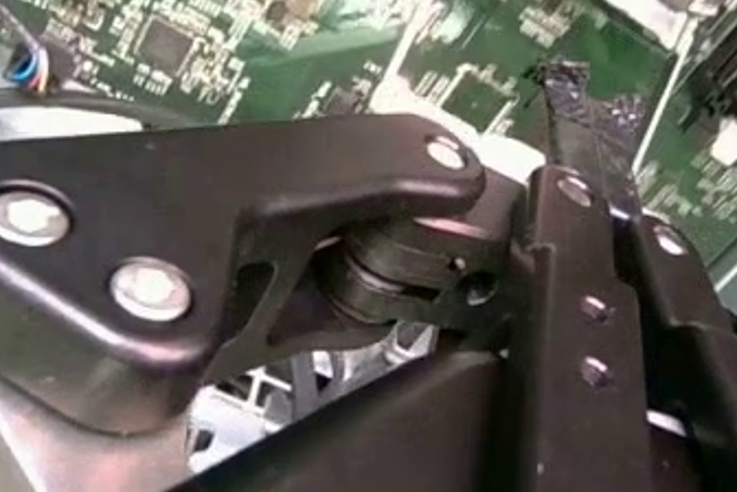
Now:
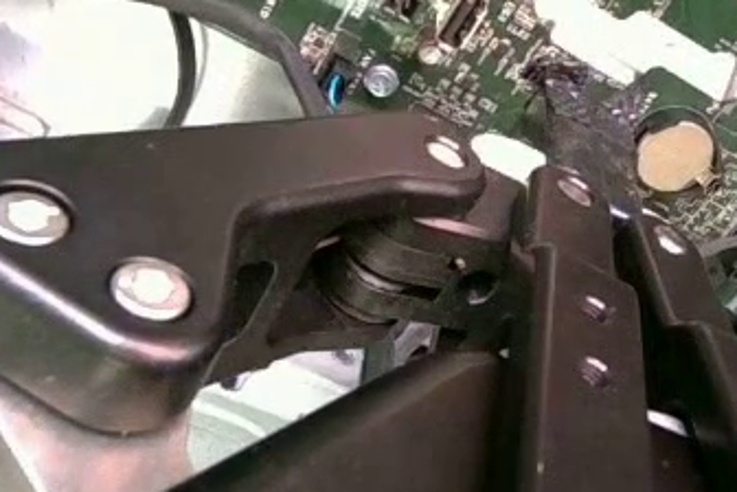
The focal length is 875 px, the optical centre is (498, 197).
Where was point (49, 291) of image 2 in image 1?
on the gripper
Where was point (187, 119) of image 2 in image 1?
hidden
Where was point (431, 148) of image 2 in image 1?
on the gripper
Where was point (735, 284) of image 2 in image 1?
hidden
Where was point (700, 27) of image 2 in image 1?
hidden
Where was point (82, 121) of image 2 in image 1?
hidden
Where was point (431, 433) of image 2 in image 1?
on the gripper
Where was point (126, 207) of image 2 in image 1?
on the gripper
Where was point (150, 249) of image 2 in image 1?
on the gripper
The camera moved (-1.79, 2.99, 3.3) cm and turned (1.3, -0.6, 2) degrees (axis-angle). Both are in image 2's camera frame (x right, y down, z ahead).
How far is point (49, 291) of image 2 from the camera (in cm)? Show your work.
Same point in image 1: it moves with the camera, so can't triangulate
Depth by eye ~ 6.5 cm
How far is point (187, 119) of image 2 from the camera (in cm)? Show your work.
Same point in image 1: hidden, so can't triangulate
Depth by eye ~ 22.7 cm
